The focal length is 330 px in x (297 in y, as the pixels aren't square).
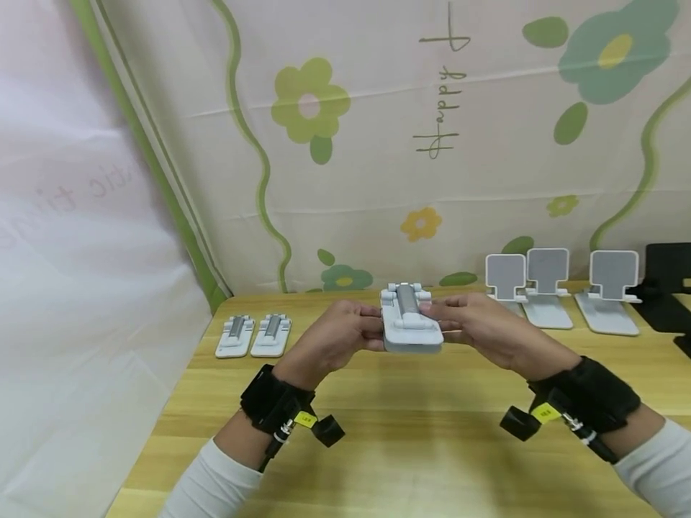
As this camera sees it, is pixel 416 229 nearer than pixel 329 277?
Yes

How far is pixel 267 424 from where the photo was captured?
344mm

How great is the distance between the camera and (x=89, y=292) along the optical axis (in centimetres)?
41.8

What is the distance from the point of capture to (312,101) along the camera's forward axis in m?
0.517

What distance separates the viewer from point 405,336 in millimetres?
396

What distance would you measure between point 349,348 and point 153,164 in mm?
490

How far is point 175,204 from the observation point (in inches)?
24.58

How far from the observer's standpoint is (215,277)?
785mm

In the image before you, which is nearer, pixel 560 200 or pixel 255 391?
pixel 255 391

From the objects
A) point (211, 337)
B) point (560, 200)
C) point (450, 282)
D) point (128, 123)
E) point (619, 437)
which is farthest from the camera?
point (450, 282)

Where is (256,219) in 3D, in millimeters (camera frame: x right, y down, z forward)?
(-186, -91, 678)

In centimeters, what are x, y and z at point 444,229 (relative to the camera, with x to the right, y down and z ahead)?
(19.1, -6.3, 67.9)

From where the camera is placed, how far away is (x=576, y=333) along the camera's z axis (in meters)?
0.626

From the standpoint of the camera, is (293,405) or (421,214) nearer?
(293,405)

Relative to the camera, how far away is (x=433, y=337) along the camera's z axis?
39.9cm

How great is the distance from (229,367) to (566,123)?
2.364 ft

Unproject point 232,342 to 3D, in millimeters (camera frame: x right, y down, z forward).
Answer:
(-231, 189, 660)

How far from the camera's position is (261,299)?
2.601ft

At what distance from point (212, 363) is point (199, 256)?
10.03 inches

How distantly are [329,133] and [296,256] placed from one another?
302mm

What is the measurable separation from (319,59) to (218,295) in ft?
1.922

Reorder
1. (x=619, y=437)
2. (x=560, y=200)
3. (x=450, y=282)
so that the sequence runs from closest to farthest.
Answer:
(x=619, y=437) → (x=560, y=200) → (x=450, y=282)

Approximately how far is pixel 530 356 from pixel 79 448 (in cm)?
55.1
